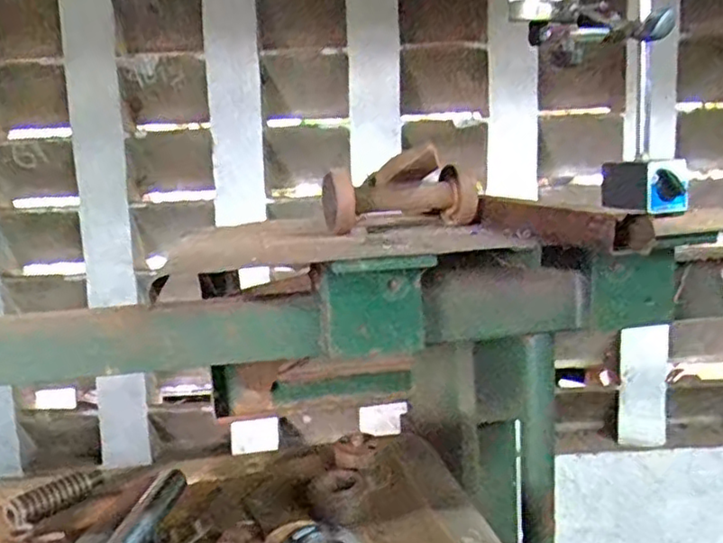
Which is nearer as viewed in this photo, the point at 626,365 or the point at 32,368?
the point at 32,368

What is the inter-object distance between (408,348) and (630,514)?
1473 millimetres

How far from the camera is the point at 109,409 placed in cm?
156.5

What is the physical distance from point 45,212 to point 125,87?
341 mm

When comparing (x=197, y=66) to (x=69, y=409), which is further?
(x=69, y=409)

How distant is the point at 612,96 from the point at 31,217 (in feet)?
4.189

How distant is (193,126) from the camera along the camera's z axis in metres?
1.456

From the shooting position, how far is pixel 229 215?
1498 mm

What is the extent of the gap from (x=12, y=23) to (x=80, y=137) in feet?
0.848

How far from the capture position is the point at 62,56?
141.4cm

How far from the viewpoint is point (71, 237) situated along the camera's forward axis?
60.21 inches

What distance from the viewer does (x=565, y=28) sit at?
54.5 centimetres

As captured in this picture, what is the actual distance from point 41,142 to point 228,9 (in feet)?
1.674

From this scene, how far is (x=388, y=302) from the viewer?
536mm

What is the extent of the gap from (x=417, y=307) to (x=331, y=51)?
3.277ft

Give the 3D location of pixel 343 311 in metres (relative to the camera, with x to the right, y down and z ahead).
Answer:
(-0.014, 0.032, 0.533)

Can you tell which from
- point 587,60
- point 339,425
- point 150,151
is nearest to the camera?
point 587,60

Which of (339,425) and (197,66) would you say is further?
(339,425)

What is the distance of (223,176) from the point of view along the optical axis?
147.4 centimetres

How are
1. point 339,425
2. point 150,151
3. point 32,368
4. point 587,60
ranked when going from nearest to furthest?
point 32,368 → point 587,60 → point 150,151 → point 339,425

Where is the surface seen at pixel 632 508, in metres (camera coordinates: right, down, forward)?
(0.702, 0.613, 1.737)

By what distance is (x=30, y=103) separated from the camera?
4.761 ft

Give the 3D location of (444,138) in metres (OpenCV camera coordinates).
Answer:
(0.180, -0.286, 1.444)
